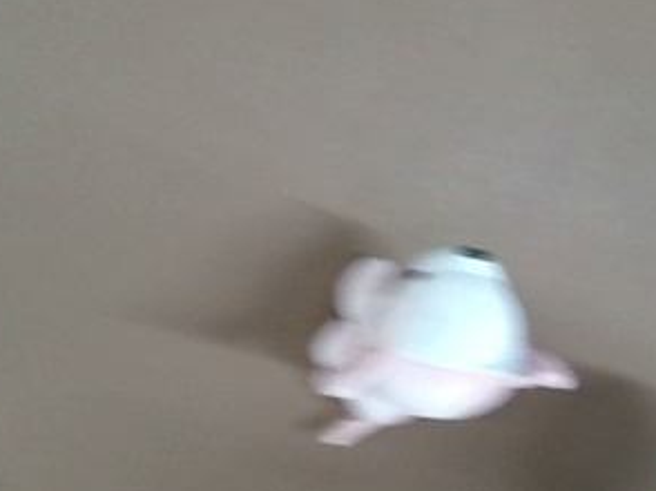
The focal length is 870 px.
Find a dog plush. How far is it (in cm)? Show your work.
Position in the image: (427, 335)
Edges: (415, 259), (451, 417)
Size in pixels = sqrt((451 - 415)^2 + (417 - 259)^2) = 162 px
Physical size ≈ 10.4 cm
Depth = focal length * physical size / size in pixels = 870 * 10.4 / 162 = 55.9 cm
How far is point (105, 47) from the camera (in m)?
0.58
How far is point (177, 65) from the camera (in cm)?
59.5
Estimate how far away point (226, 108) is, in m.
0.61
